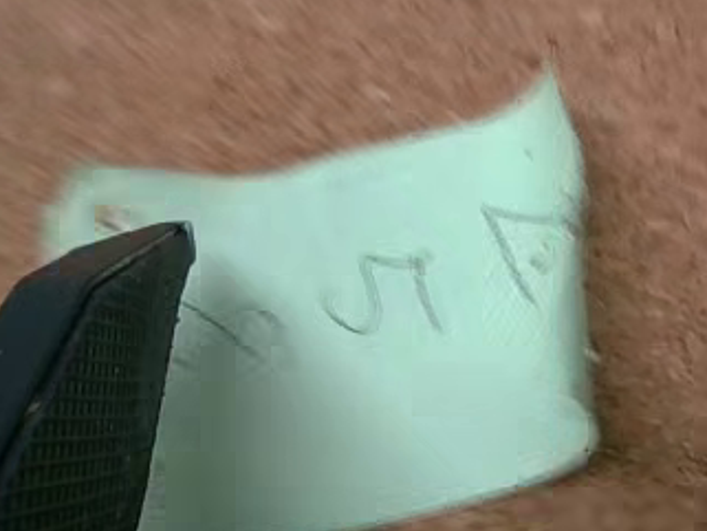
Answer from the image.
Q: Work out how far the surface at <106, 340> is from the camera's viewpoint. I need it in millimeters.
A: 79 mm
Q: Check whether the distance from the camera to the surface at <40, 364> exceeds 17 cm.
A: No
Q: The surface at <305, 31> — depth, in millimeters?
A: 139 mm
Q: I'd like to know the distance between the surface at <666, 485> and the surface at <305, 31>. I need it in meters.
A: 0.086 m
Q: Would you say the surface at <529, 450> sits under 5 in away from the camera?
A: Yes
